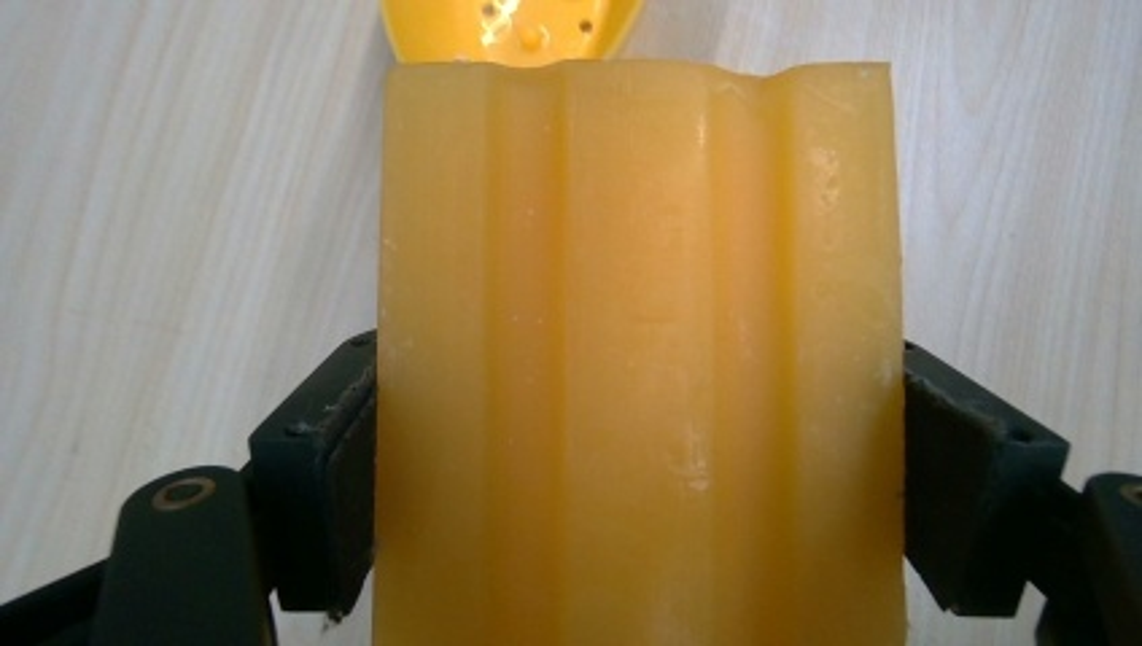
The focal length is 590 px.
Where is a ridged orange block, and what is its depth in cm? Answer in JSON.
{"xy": [639, 440], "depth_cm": 7.1}
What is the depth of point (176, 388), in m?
0.204
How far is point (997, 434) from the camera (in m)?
0.064
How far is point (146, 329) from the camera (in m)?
0.207
